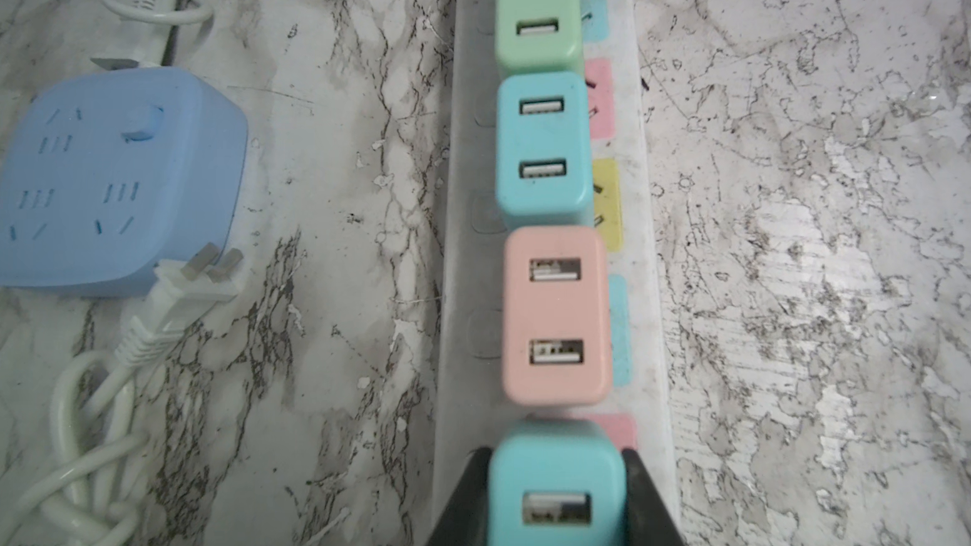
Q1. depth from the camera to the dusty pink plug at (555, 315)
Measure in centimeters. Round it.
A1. 10

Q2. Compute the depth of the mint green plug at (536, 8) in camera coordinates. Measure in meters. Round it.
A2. 0.12

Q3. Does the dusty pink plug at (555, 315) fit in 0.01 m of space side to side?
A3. No

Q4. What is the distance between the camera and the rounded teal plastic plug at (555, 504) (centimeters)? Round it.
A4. 8

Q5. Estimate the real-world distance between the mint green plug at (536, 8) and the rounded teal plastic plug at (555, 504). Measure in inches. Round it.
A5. 5

